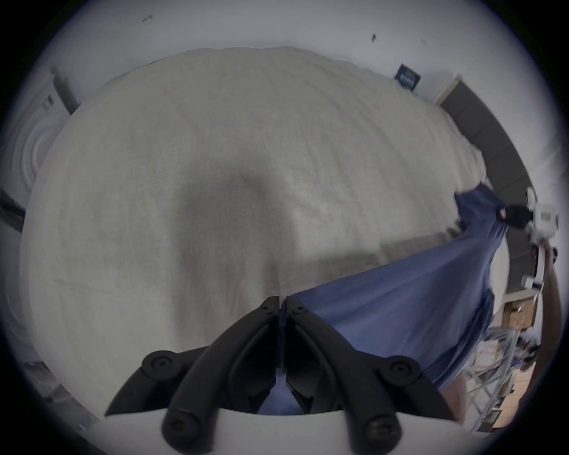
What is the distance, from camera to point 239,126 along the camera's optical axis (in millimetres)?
206

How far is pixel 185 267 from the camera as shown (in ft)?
0.471

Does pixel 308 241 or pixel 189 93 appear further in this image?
pixel 189 93

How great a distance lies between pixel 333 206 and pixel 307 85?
0.305m

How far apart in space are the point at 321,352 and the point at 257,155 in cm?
20.2

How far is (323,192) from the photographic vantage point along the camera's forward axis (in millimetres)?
192

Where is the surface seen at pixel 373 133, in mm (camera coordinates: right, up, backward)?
(166, 178, -255)

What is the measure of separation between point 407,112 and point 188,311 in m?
0.705

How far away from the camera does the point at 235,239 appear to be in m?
0.160

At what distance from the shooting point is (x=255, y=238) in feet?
0.537

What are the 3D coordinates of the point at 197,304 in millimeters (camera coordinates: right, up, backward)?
(-84, -73, -136)

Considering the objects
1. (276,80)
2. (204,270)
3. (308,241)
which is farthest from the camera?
(276,80)

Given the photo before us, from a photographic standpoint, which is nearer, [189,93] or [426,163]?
[189,93]

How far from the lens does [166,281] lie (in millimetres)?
136

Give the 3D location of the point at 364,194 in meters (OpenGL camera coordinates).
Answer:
(0.107, 0.045, -0.205)

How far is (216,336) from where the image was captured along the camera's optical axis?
13.2 cm

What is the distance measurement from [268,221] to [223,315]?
0.340 ft

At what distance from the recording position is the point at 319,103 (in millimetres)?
257

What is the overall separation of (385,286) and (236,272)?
171 millimetres

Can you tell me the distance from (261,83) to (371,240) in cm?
35.3

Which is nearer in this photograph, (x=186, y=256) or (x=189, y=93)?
(x=186, y=256)

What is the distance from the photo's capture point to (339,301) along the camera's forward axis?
0.157m

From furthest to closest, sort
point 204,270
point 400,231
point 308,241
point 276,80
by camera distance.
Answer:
point 276,80 > point 400,231 > point 308,241 > point 204,270
